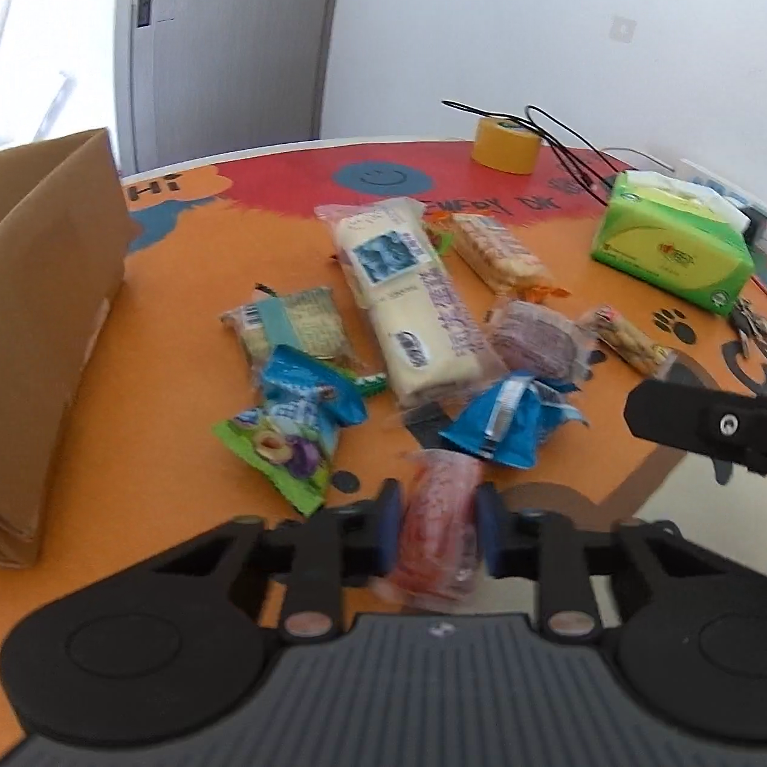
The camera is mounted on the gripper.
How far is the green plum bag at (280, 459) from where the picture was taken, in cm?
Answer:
15.5 cm.
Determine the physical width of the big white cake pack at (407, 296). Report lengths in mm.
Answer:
44 mm.
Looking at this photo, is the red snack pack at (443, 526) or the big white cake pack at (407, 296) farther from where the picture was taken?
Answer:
The big white cake pack.
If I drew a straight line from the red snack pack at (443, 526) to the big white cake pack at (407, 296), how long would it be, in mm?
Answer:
112 mm.
